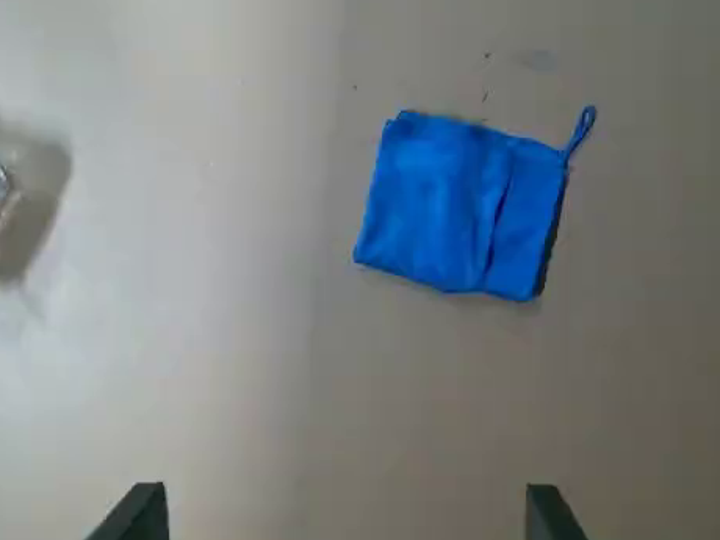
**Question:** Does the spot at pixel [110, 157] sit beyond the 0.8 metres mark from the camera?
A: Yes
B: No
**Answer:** B: No

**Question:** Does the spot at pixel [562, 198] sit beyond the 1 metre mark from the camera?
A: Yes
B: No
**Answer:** B: No

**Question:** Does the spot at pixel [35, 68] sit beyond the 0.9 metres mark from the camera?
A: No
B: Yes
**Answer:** A: No

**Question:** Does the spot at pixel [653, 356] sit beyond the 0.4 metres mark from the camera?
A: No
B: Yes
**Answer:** B: Yes

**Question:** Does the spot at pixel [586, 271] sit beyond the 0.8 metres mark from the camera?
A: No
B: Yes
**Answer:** A: No

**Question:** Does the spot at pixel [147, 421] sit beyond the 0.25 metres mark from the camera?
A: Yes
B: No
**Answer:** A: Yes

